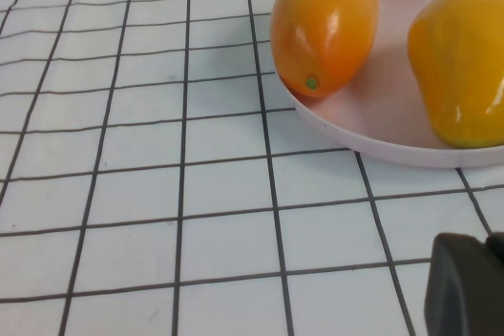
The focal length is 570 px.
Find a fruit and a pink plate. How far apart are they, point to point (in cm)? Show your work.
Fruit: pixel (325, 20), depth ≈ 30.6 cm
Pink plate: pixel (377, 117), depth ≈ 33.2 cm
Gap across the image ≈ 6.0 cm
Depth gap = 33.2 − 30.6 = 2.6 cm
Total distance = √(gap across the image² + depth gap²) = √(6.0² + 2.6²) = 6.5 cm
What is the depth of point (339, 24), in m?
0.31
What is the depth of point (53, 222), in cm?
29.5
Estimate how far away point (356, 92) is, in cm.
35.2
